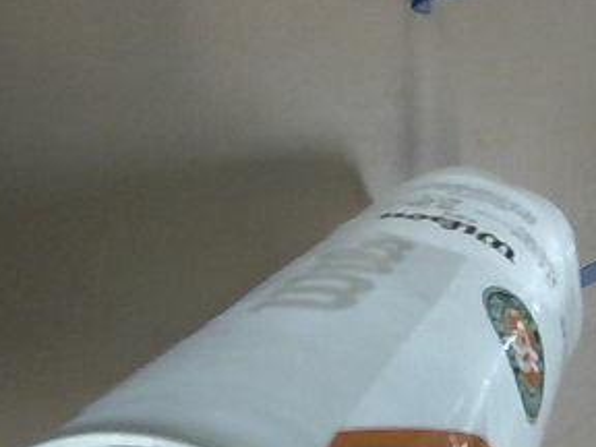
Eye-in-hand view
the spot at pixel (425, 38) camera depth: 32.3 cm.
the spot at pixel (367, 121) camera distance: 30.7 cm.
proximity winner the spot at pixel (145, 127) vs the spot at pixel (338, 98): The spot at pixel (145, 127).
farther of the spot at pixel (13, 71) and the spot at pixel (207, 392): The spot at pixel (13, 71).
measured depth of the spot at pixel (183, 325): 26.2 cm.
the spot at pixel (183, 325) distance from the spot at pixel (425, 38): 13.2 cm.
